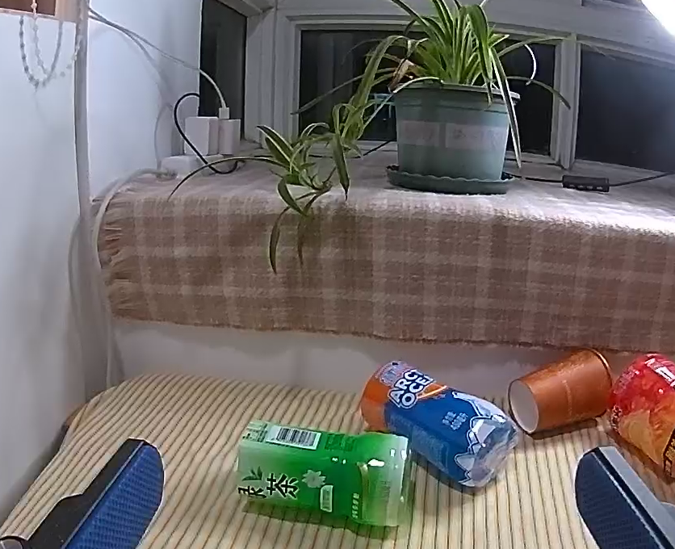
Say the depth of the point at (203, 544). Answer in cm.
approx. 29.5 centimetres

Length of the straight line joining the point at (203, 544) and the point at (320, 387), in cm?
approx. 23.9 centimetres

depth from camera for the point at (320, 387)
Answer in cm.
approx. 51.2 centimetres

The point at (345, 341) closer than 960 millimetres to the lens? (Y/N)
Y

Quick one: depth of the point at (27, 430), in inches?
approx. 15.9 inches

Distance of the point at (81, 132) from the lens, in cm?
approx. 46.6 centimetres

